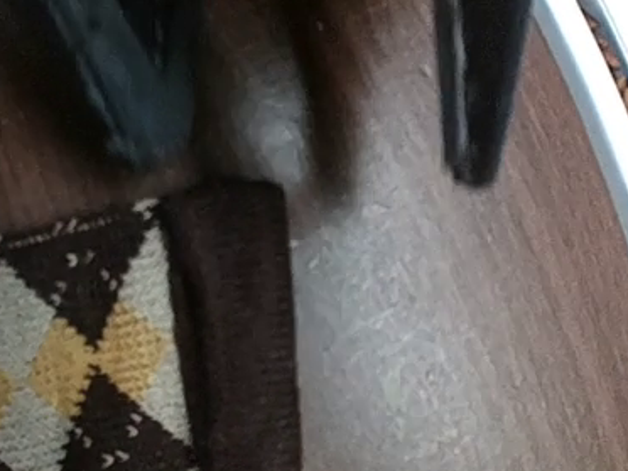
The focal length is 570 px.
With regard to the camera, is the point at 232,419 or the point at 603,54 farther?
the point at 603,54

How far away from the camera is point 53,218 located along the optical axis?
9.0 cm

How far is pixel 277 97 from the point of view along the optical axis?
0.335 ft

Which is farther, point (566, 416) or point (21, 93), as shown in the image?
point (566, 416)

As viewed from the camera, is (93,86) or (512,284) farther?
(512,284)

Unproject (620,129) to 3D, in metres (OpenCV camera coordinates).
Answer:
(0.074, -0.026, 0.123)

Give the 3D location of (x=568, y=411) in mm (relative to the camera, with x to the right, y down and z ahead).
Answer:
(57, 37, 113)

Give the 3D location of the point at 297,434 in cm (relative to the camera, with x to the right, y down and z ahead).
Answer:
(-0.2, 3.2, 8.7)

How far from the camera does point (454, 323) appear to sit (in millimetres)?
107

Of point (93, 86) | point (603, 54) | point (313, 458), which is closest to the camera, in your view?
point (93, 86)

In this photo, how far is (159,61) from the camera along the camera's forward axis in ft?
0.275

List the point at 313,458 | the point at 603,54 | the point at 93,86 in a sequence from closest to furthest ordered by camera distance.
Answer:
the point at 93,86 → the point at 313,458 → the point at 603,54

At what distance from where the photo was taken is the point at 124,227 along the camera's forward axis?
0.291 feet

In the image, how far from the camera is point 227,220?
8.8cm

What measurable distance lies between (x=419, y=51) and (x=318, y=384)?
68 millimetres

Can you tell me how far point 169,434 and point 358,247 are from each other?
4.7 centimetres

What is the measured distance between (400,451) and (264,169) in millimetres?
59

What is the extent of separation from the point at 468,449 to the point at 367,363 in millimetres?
29

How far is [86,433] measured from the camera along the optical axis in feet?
0.271

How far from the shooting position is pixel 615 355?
0.118 metres

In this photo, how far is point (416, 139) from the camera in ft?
0.356

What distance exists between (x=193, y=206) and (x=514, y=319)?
6.8 cm

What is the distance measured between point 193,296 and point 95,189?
2.6cm
